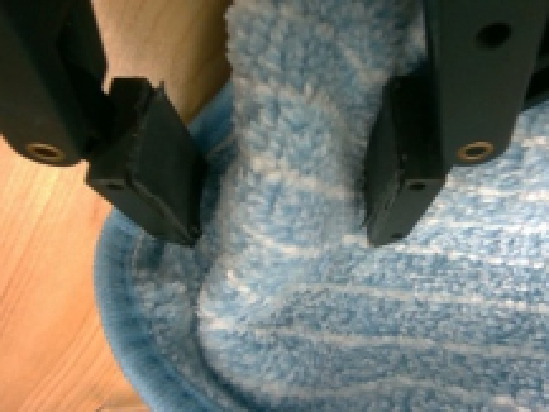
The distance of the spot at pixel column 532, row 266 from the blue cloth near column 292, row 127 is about 0.085 m.
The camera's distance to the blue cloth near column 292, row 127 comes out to 0.071 m.
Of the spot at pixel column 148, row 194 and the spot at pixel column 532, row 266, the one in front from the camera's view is the spot at pixel column 148, row 194.
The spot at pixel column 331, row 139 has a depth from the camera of 0.077 m.
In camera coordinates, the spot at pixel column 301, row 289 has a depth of 0.099 m.
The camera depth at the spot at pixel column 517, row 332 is 0.106 m.
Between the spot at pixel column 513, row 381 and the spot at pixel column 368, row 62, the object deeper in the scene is the spot at pixel column 513, row 381.
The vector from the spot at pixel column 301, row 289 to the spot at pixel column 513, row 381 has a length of 0.069 m.
